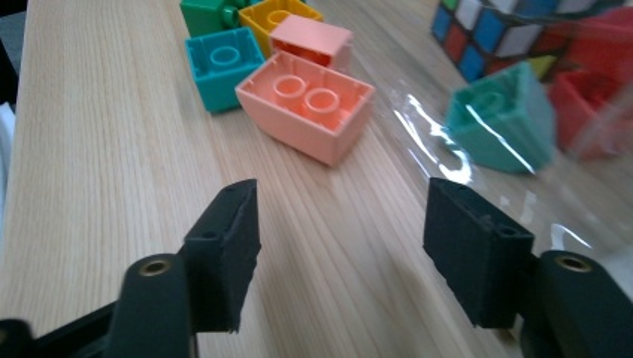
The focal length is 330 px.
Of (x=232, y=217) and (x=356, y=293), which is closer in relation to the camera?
(x=232, y=217)

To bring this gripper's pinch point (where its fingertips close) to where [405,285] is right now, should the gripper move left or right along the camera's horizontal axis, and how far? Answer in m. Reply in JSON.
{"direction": "right", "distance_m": 0.022}

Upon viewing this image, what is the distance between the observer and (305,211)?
0.127 m

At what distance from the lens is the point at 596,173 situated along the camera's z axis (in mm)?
135

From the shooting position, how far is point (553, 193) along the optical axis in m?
0.131

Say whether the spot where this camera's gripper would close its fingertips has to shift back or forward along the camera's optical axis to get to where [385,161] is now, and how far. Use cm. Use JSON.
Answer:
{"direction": "forward", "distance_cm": 2.8}

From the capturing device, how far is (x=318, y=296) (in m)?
0.109

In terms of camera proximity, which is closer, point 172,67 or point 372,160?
point 372,160

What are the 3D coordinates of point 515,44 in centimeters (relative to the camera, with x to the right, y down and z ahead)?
(8.7, -5.9, 14.1)

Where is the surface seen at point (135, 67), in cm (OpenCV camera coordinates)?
(-9.9, -6.1, 17.7)

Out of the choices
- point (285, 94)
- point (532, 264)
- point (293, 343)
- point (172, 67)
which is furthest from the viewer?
point (172, 67)

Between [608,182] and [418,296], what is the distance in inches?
3.81

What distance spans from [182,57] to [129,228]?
4.13 inches

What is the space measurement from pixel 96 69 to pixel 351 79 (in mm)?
143

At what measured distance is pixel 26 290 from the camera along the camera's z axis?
4.36 inches

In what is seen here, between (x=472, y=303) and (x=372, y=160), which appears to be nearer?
(x=472, y=303)

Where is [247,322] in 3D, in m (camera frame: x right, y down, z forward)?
(-0.022, 0.047, 0.105)

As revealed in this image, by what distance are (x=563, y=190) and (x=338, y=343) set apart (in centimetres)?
10.9

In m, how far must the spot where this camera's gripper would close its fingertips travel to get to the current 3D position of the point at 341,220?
0.015

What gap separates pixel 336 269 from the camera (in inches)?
4.50

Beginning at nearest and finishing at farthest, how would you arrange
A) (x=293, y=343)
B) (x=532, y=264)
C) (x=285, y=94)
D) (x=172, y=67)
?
(x=532, y=264) → (x=293, y=343) → (x=285, y=94) → (x=172, y=67)

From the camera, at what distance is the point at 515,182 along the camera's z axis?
5.26 inches

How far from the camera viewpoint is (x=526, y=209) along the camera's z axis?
0.415ft

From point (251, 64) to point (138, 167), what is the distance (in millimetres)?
66

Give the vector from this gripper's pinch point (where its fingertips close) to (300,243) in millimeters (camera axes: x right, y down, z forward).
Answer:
(-14, 17, 7)

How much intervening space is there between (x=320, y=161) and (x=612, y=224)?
0.377 ft

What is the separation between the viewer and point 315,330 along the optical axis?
103 millimetres
